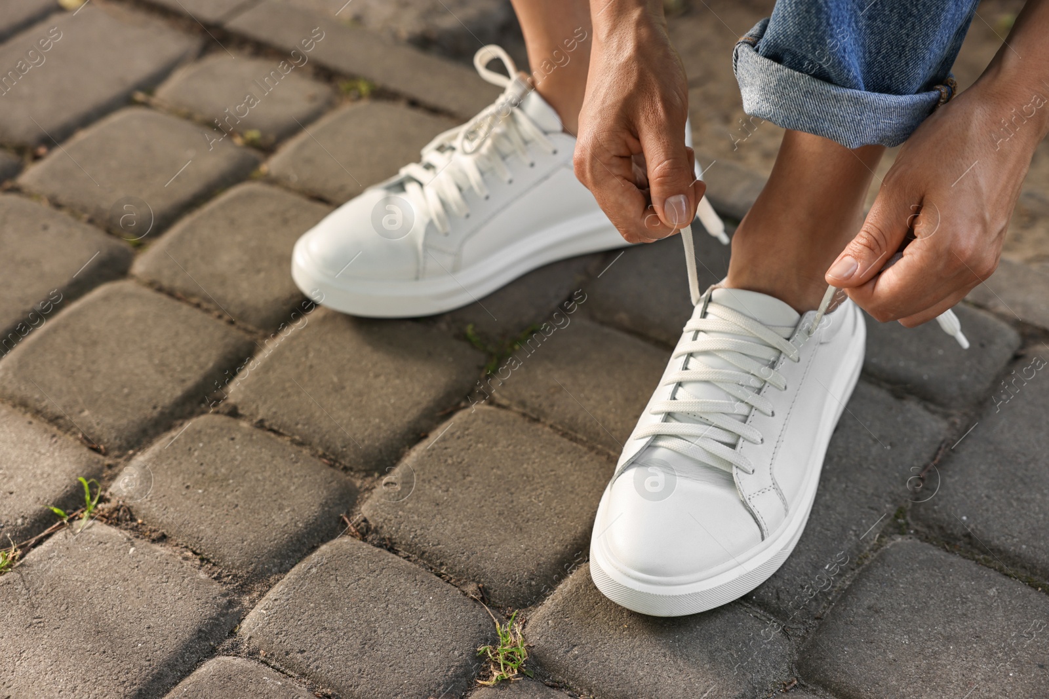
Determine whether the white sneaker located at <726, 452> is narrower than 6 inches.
yes

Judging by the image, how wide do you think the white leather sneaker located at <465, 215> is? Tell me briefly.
Around 4.1 inches across.

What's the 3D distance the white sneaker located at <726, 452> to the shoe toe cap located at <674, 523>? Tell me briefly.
~1.9 inches

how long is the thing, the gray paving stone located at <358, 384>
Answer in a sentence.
It measures roughly 5.9 inches.

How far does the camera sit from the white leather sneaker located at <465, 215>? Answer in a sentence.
The white leather sneaker located at <465, 215> sits about 31.1 inches away.

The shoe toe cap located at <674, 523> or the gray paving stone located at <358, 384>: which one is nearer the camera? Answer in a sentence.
The shoe toe cap is in front.

